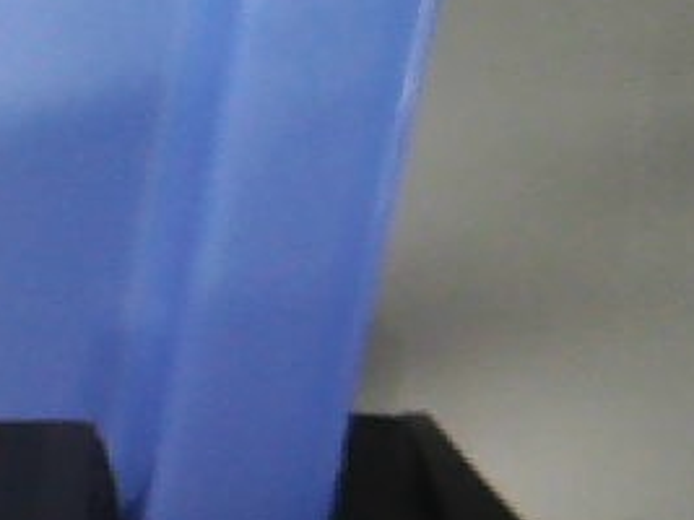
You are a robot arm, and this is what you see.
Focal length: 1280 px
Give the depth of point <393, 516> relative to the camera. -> 96 millimeters
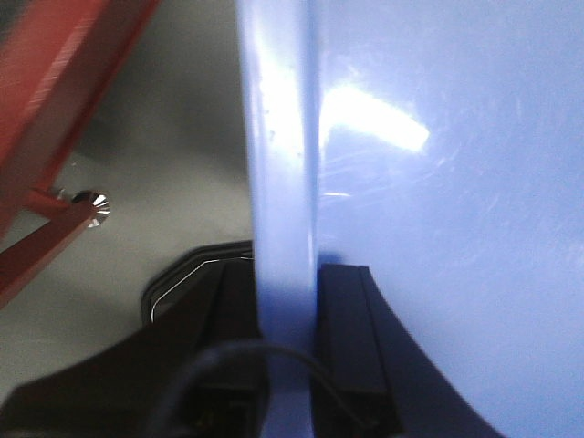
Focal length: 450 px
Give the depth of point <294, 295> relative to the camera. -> 97 millimeters
